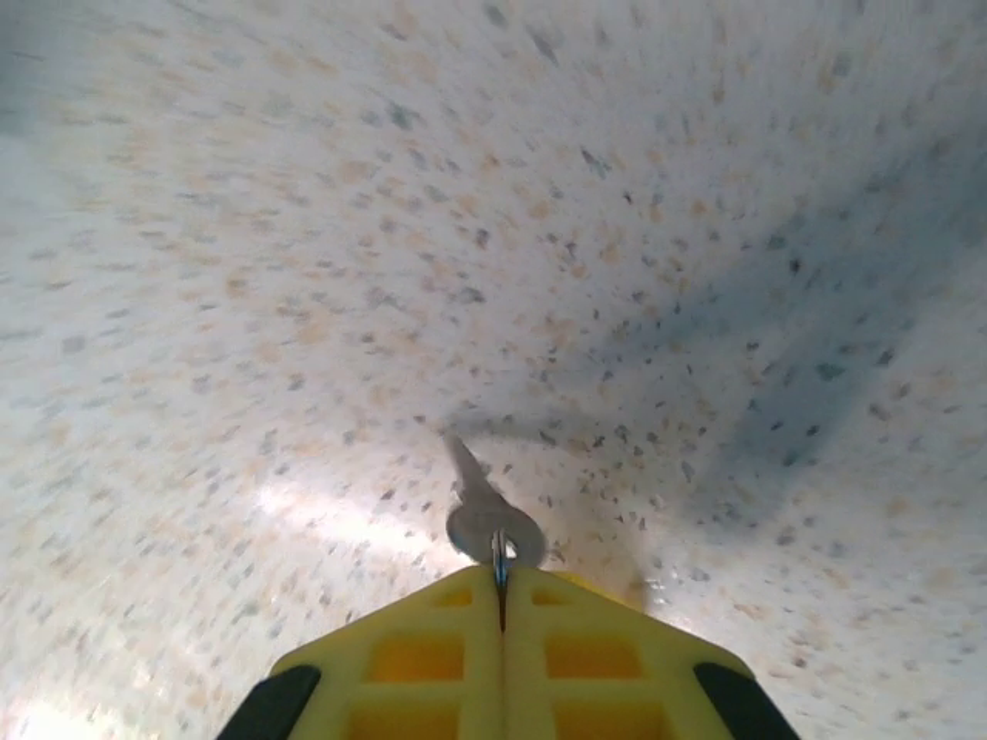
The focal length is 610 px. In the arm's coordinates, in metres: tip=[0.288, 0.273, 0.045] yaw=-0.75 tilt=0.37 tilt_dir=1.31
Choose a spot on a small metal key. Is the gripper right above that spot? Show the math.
Small metal key: pixel (485, 515)
Going straight down, the gripper lands at: (534, 514)
Gap right in the picture ≈ -0.011 m
Gap up in the picture ≈ -0.001 m
Picture right, in the arm's axes = (cos(yaw), sin(yaw)) = (cos(-0.75), sin(-0.75)) = (0.732, -0.682)
Picture up, in the arm's axes = (-sin(yaw), cos(yaw)) = (0.682, 0.732)
Move = gap right × picture right + gap up × picture up = -0.011 × (0.732, -0.682) + (-0.001) × (0.682, 0.732) = (-0.009, 0.007) m
Target = tip + move = (0.288, 0.273) + (-0.009, 0.007) = (0.279, 0.280) m
Length of the move = √((-0.009)² + 0.007²) = 0.011 m
Lined up (within 0.02 m)? 0.011 < 0.02, so yes
